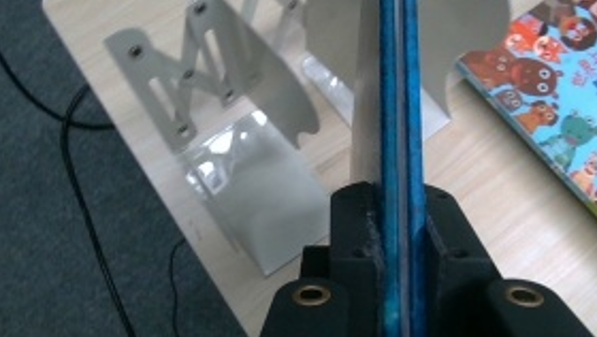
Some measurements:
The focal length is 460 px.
(1) How far would I have to move to get from the white metal accordion book rack at (259,116) to the point at (429,7) in a straight line?
Options: 0.090 metres | 0.180 metres
Solution: 0.180 metres
(2) How far would I have to move to get from the point at (576,227) to the point at (276,54) in a straight line?
Options: 0.221 metres | 0.654 metres | 0.318 metres | 0.456 metres
Solution: 0.318 metres
(3) How far would I have to move to get from the point at (468,77) to the point at (165,237) in a straight line?
Options: 0.806 metres | 0.378 metres
Solution: 0.806 metres
(4) How far would I have to move to get from the point at (54,99) to the point at (73,152) in a straight line?
Options: 0.105 metres | 0.218 metres | 0.072 metres | 0.151 metres
Solution: 0.151 metres
(5) Who's closer to the camera, the point at (165,237) or the white metal accordion book rack at (259,116)?
Options: the point at (165,237) | the white metal accordion book rack at (259,116)
Solution: the white metal accordion book rack at (259,116)
